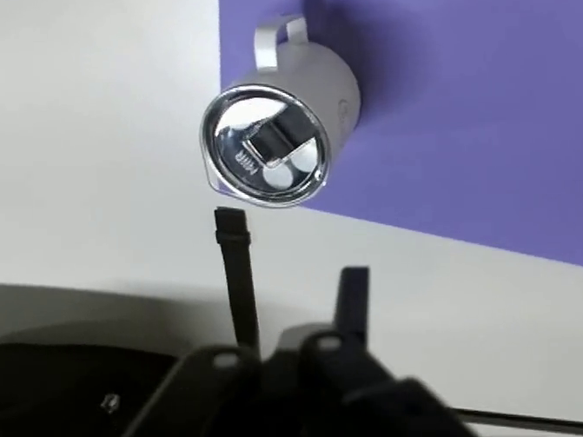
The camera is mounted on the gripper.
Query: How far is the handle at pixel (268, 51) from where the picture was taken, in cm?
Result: Roughly 39.7 cm.
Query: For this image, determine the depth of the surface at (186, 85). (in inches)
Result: Depth: 20.6 in.
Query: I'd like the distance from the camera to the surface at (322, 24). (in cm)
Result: Estimated at 46.3 cm.
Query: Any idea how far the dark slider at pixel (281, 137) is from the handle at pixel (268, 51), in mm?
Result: ~53 mm
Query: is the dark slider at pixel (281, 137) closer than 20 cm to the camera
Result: No.
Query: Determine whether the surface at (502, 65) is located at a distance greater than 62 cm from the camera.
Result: No.
